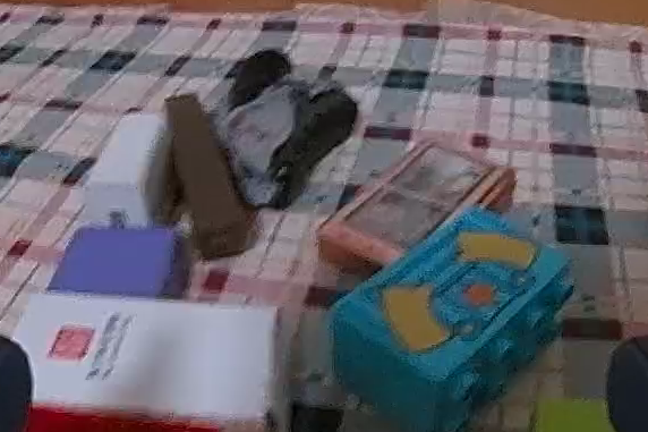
- If an object at the centre and the white box near (x=125, y=184) were listed from left to right, would the white box near (x=125, y=184) be listed after or before the centre object?
A: after
B: before
- B
- In which direction, right or left, would the white box near (x=125, y=184) travel across the frame if it were brought toward the middle?
A: left
B: right
- B
